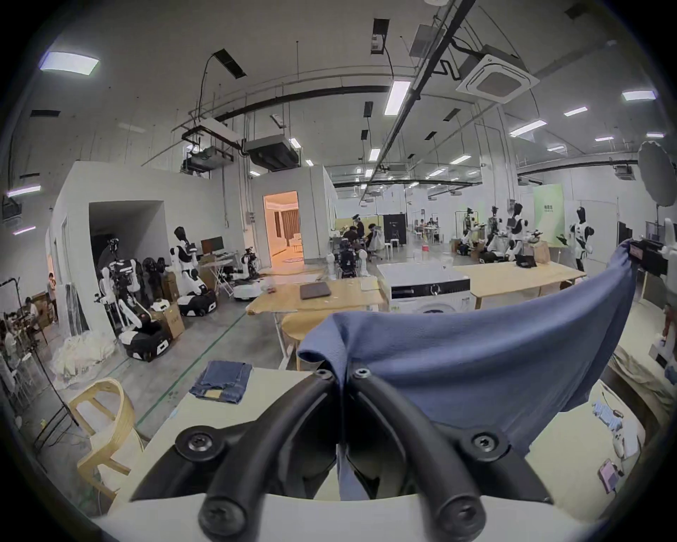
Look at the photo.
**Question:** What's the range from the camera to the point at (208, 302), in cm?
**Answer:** 295.8 centimeters

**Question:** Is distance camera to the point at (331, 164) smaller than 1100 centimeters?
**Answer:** yes

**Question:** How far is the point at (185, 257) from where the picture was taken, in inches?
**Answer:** 107.4 inches

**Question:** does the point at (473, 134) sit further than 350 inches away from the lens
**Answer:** no

